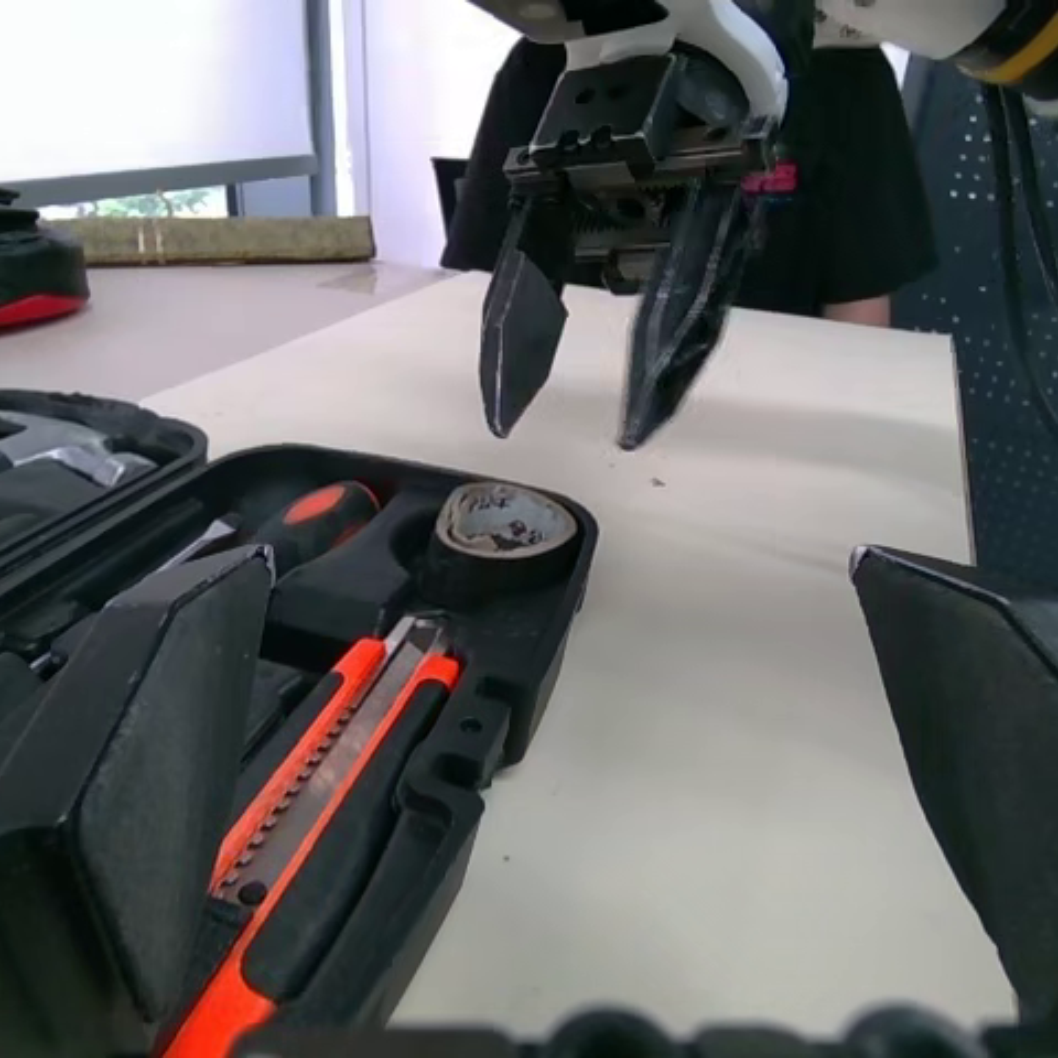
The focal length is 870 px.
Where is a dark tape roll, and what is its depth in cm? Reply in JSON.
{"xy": [501, 541], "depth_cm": 26.1}
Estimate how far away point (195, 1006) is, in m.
0.136
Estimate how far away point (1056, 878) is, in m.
0.068
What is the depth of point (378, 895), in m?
0.154
